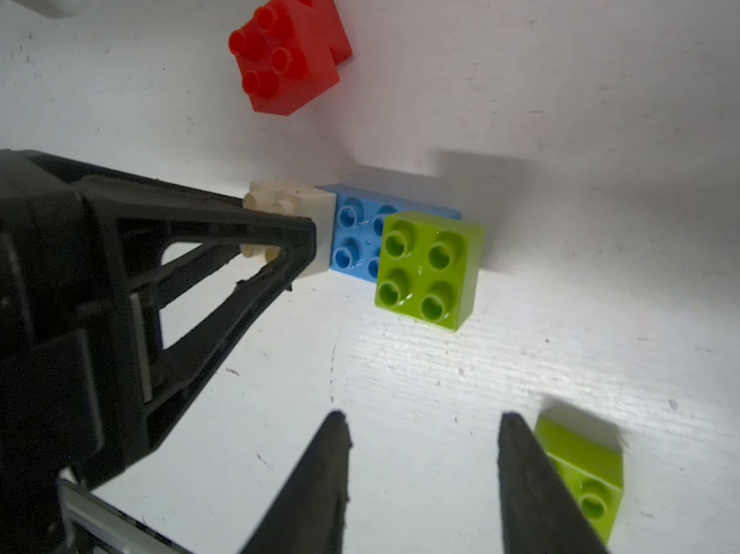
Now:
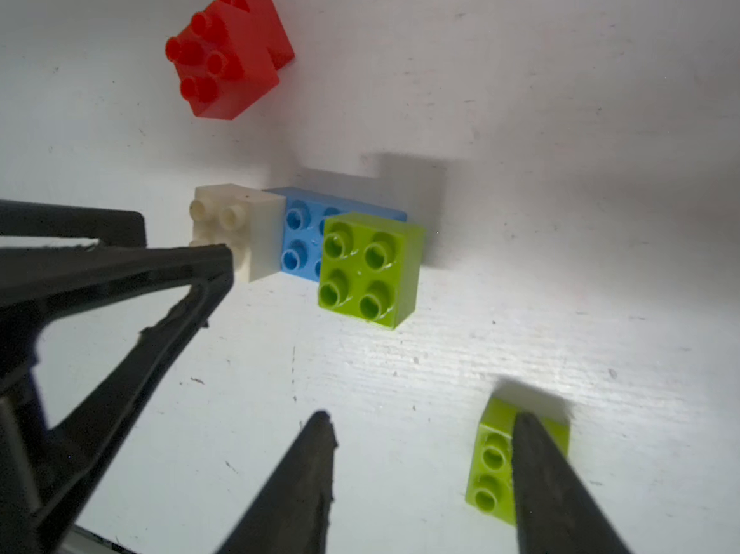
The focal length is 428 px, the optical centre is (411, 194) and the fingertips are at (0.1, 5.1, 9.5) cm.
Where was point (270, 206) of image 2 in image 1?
[320, 203]
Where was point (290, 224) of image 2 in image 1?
[343, 221]
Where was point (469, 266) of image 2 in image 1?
[524, 280]
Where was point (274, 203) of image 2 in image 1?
[324, 200]
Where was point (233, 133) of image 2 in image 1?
[283, 128]
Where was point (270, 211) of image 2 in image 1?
[320, 207]
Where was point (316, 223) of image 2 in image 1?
[370, 222]
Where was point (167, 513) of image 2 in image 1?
[195, 498]
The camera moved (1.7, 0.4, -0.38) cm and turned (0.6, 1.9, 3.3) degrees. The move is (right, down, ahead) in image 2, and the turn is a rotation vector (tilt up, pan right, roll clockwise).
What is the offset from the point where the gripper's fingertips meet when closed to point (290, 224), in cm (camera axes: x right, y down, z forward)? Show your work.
Same point in image 1: (343, 221)
Lens distortion: small
Corrected for the turn = (343, 221) rotated by (-0.6, -1.9, -3.3) degrees = (330, 230)
Disparity in x = 330 - 290 = 40 px
Pixels from centre = 330 - 411 = -81 px
Depth = (focal length * move right - pixels from centre * move ahead) / disparity = (428 * 1.7 - (-81) * (-0.38)) / 40 = (727.6 - 30.78) / 40 = 696.82 / 40 = 17.4 cm
Right of the camera = (x - centre x) * depth / focal length = (290 - 411) * 17.4 / 428 = -4.9 cm
Down from the camera = (y - centre y) * depth / focal length = (224 - 194) * 17.4 / 428 = 1.2 cm
From the fingertips = (right, down, depth) - fingertips = (-4.9, 1.2, 17.4) - (0.1, 5.1, 9.5) = (-5.0, -3.9, 7.9) cm
Between the fingers? no
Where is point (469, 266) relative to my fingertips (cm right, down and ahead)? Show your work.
Same point in image 1: (524, 280)
Lens distortion: small
Corrected for the turn = (524, 280) rotated by (-0.6, -1.9, -3.3) degrees = (514, 278)
Disparity in x = 514 - 469 = 45 px
Pixels from centre = 514 - 411 = 103 px
Depth = (focal length * move right - pixels from centre * move ahead) / disparity = (428 * 1.7 - 103 * (-0.38)) / 45 = (727.6 - (-39.14)) / 45 = 766.74 / 45 = 17.0 cm
Right of the camera ~ 2.3 cm
Down from the camera ~ 2.6 cm
From the fingertips = (right, down, depth) - fingertips = (2.3, 2.6, 17.0) - (0.1, 5.1, 9.5) = (2.2, -2.5, 7.5) cm
Between the fingers? no
